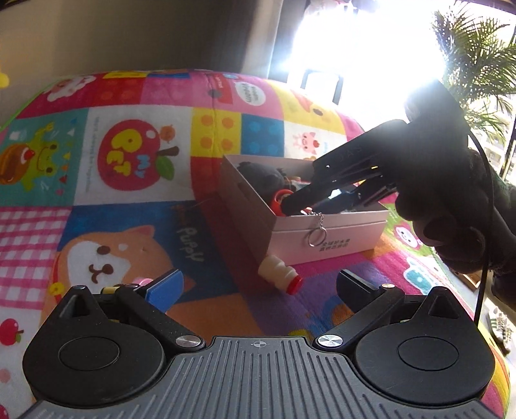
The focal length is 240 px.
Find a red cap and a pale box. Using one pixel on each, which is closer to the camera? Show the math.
Red cap: at (294, 285), depth ≈ 22.5 cm
Pale box: at (329, 238), depth ≈ 28.1 cm
Comparison: 22.5 < 28.1
Closer: red cap
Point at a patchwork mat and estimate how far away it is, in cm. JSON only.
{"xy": [129, 200], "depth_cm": 33.3}
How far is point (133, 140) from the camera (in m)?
0.361
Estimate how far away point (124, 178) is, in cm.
34.7
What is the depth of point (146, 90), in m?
0.379
